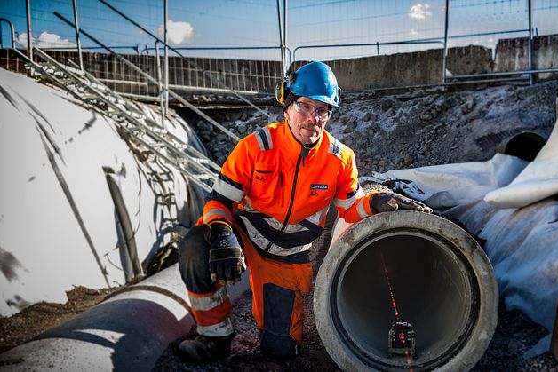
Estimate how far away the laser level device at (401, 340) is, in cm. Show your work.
Endpoints: (401, 320), (401, 355)
Real size ~ 19.5 cm
Size in pixels = 355 - 320 = 35 px
Focal length ~ 470 px
Distance from the camera = focal length * real size / size in pixels = 470 * 19.5 / 35 = 261.9 cm
